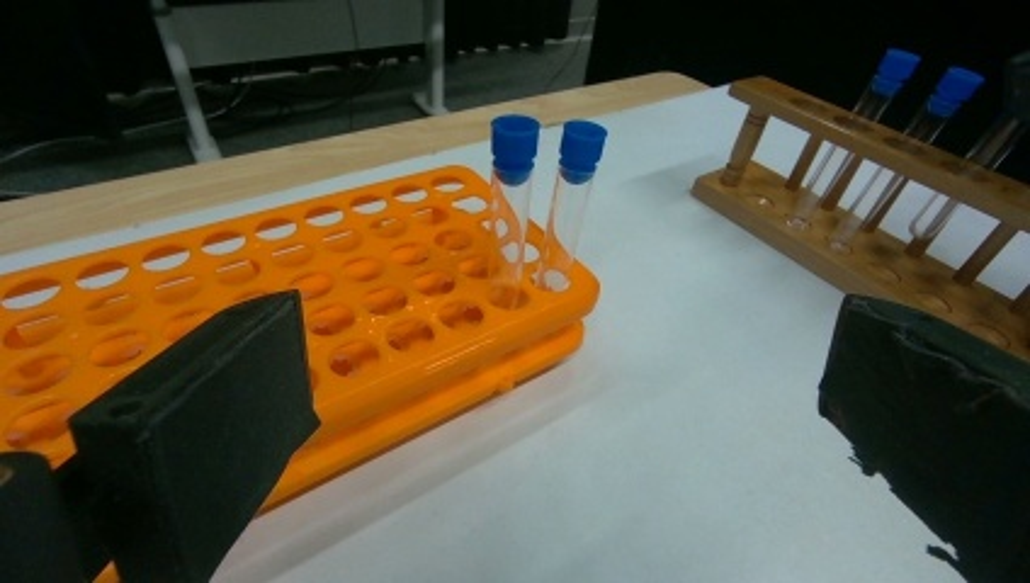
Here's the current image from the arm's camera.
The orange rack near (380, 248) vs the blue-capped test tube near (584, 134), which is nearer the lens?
blue-capped test tube
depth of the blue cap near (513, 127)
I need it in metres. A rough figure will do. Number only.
0.17
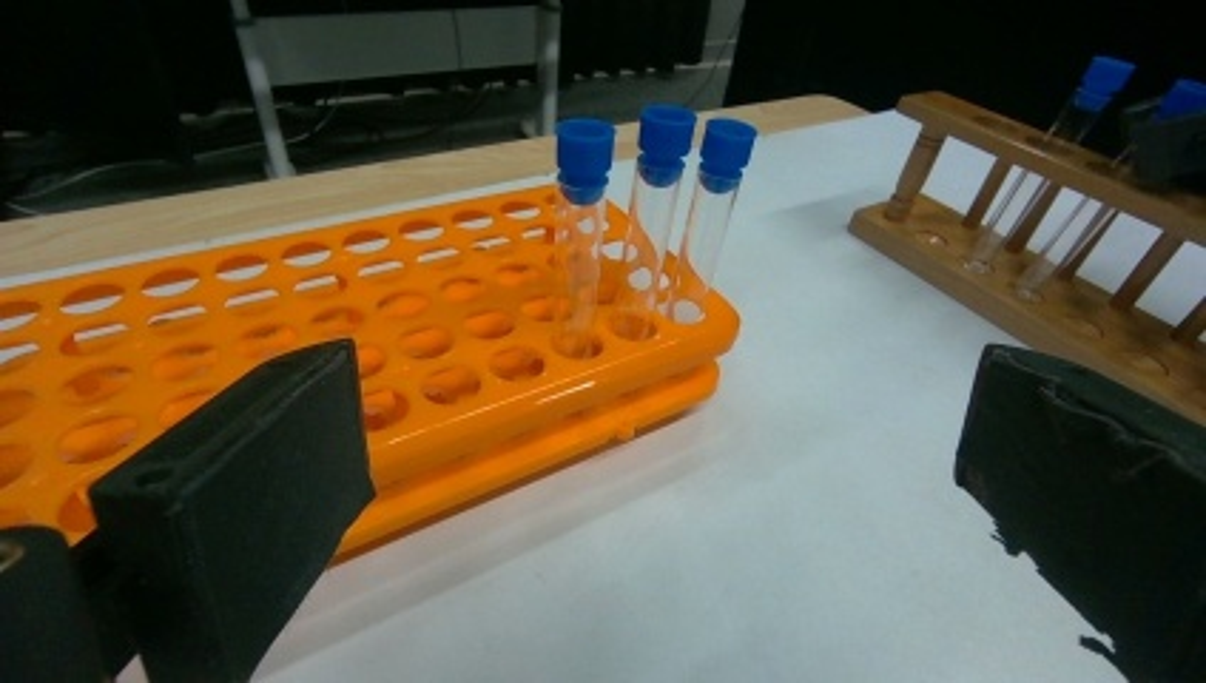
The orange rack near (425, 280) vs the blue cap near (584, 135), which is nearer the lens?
blue cap
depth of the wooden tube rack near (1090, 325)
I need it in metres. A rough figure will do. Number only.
0.31
